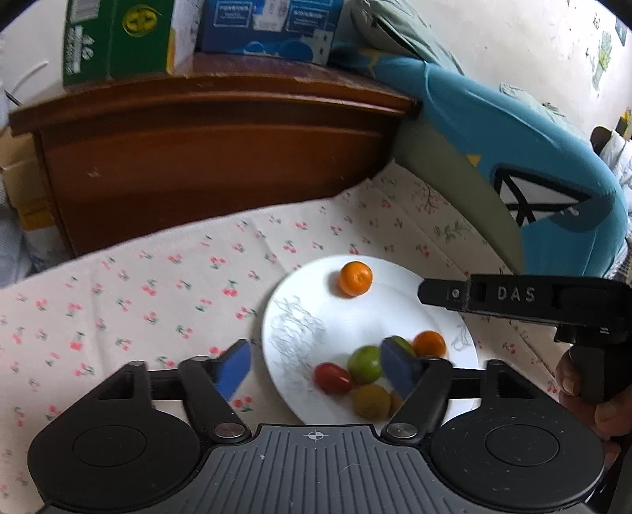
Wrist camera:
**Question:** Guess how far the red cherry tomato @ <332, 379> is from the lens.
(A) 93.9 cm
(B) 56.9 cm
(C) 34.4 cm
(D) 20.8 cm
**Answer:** (D) 20.8 cm

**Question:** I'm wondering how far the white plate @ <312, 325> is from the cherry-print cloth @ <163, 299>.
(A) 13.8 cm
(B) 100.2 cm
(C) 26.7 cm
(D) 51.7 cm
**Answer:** (A) 13.8 cm

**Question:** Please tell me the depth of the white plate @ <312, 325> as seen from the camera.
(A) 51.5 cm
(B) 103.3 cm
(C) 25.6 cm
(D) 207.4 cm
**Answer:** (C) 25.6 cm

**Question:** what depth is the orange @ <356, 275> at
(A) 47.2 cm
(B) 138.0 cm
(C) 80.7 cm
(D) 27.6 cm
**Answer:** (D) 27.6 cm

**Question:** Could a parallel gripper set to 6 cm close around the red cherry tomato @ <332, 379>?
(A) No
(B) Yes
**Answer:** (B) Yes

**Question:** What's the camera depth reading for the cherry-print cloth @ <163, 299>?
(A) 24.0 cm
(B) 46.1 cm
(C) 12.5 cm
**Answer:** (A) 24.0 cm

